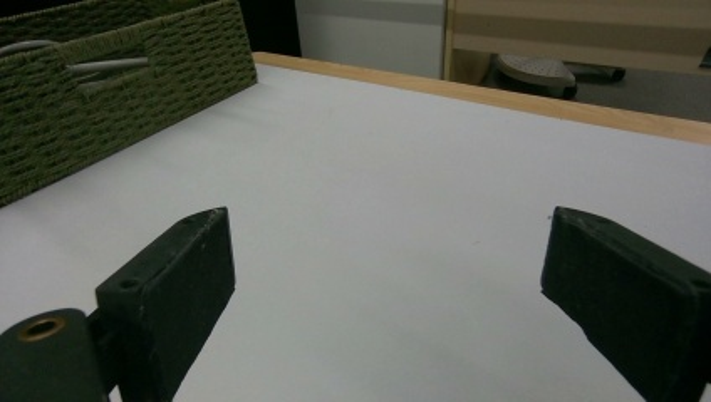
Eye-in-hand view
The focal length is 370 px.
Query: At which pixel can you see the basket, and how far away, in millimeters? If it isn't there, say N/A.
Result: (118, 76), 404 millimeters
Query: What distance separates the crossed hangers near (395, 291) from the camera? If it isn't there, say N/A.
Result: N/A
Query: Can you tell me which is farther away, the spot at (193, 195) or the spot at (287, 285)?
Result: The spot at (193, 195).
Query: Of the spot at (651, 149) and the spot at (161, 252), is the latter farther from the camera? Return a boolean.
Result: False
